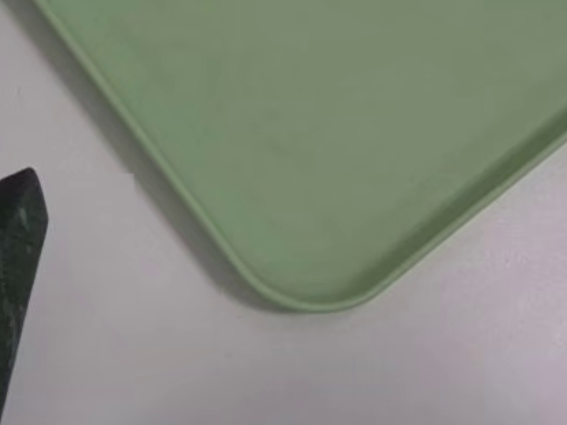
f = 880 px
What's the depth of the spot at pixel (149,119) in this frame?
29.3 cm, roughly.
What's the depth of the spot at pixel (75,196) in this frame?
28.7 cm, roughly.
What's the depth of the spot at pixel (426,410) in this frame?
29.9 cm, roughly.
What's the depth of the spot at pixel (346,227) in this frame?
30.0 cm, roughly.
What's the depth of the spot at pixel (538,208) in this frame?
31.6 cm, roughly.
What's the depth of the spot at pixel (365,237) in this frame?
30.1 cm, roughly.
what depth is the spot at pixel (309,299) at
The camera is 29.5 cm from the spot at pixel (309,299).
